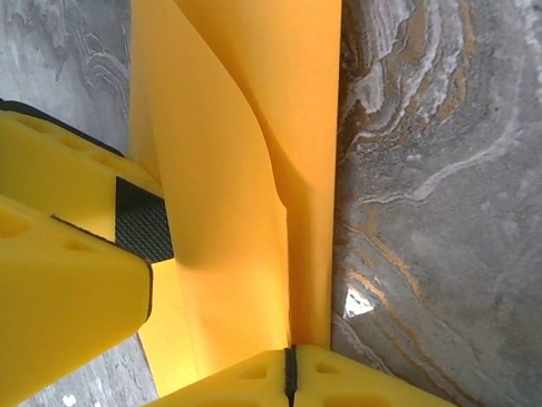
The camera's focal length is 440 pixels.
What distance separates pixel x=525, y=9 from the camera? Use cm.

6.2

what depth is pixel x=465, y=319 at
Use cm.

7.1

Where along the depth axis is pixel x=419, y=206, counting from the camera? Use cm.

7.6

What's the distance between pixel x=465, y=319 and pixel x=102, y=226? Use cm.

9.9

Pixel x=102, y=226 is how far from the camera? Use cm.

12.7

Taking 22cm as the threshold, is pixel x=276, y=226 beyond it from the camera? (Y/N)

N

